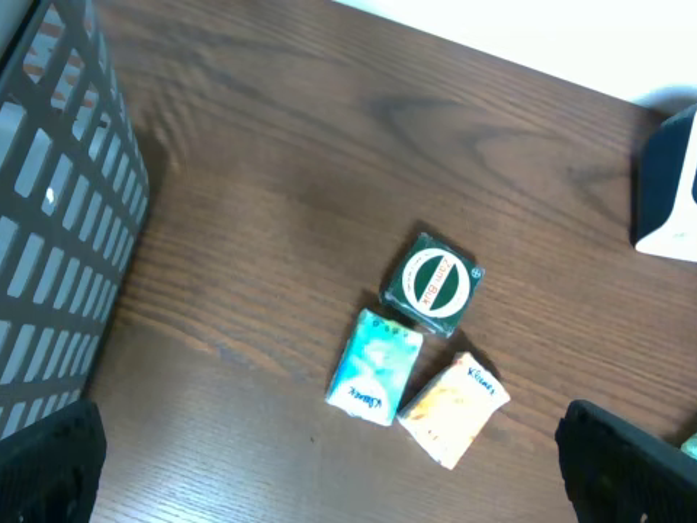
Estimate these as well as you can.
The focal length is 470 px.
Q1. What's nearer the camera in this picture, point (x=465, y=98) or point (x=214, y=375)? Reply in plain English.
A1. Point (x=214, y=375), by the look of it.

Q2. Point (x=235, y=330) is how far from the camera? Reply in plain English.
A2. 37.5 cm, roughly.

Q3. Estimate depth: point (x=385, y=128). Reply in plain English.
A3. It's about 43.7 cm away.

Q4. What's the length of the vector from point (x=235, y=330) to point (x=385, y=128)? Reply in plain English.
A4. I'd say 22.5 cm.

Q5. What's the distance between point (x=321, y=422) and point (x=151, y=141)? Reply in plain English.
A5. About 27.6 cm.

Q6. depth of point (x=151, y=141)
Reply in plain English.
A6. Approximately 40.1 cm.

